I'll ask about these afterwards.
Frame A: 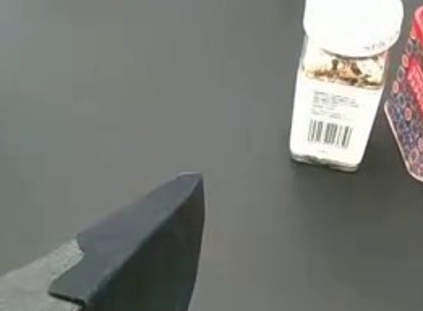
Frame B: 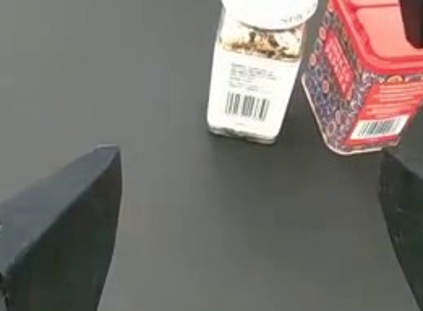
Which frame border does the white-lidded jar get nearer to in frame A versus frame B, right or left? right
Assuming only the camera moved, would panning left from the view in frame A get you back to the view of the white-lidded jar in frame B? no
